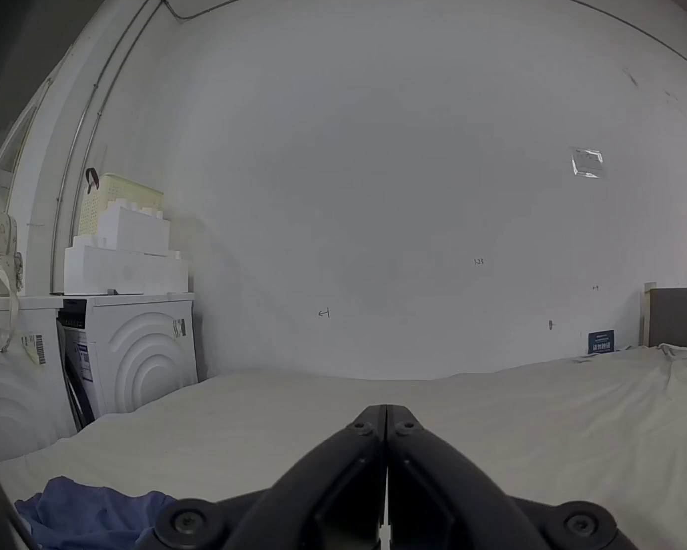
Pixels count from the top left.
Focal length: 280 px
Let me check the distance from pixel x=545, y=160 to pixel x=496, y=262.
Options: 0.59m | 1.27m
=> 0.59m
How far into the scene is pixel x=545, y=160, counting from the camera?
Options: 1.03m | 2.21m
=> 1.03m
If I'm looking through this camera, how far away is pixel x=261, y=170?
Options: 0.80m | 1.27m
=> 1.27m
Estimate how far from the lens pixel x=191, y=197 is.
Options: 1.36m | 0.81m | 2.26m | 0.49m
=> 1.36m
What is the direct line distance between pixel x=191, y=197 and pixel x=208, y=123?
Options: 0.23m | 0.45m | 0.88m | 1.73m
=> 0.45m
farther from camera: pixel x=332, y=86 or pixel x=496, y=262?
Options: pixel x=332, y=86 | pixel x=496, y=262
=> pixel x=332, y=86
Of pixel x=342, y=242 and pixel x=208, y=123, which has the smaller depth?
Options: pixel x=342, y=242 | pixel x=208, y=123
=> pixel x=342, y=242
